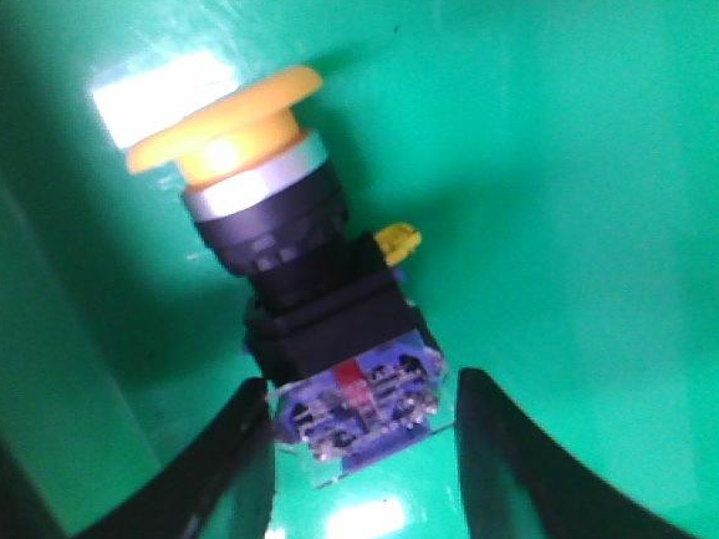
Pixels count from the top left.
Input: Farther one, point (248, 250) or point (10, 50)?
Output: point (10, 50)
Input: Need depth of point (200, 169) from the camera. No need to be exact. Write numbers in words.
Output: one hundred two millimetres
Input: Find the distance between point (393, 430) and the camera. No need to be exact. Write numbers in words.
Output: one hundred nineteen millimetres
